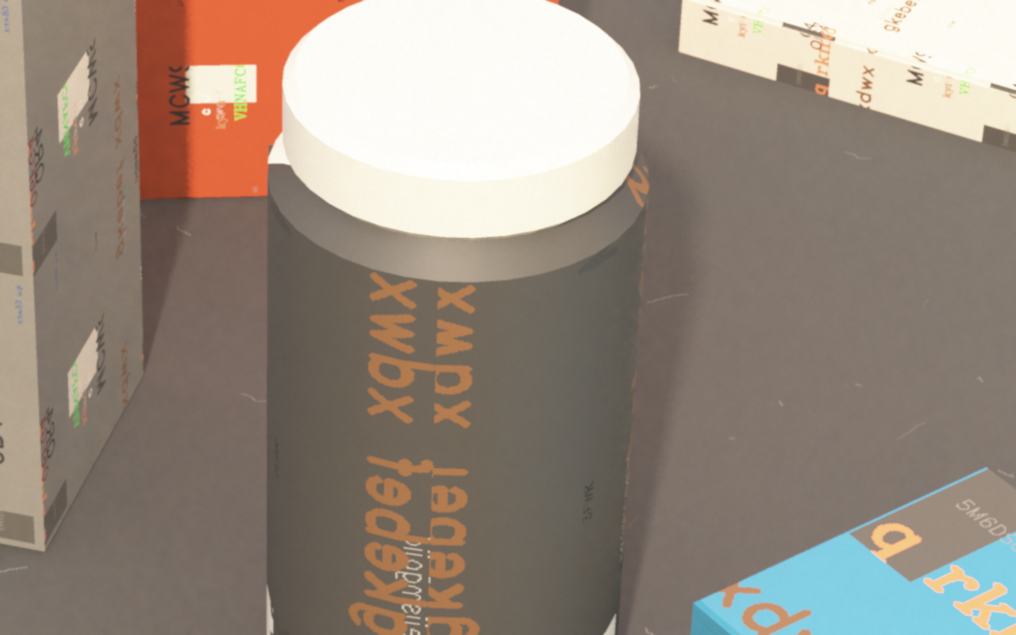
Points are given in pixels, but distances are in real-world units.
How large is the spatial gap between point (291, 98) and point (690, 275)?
21.2cm

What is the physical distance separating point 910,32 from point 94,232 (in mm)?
231

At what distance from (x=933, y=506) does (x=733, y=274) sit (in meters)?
0.155

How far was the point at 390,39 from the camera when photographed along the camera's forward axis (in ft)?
2.106

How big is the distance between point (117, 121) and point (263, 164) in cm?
10.3

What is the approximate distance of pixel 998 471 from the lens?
2.533ft

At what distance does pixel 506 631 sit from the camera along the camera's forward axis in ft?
2.182

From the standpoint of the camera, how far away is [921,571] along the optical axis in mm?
663

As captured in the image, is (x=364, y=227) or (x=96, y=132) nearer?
(x=364, y=227)

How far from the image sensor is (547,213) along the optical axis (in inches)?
24.39

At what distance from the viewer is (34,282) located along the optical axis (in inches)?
27.66

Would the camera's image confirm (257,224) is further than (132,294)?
Yes

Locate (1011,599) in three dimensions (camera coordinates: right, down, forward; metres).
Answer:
(0.086, 0.048, 0.658)

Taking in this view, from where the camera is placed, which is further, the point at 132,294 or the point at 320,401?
the point at 132,294

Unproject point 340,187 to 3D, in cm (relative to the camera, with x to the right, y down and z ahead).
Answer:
(-2.7, -2.1, 62.1)

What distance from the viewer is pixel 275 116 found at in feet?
2.723

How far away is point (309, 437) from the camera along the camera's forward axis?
0.651 metres
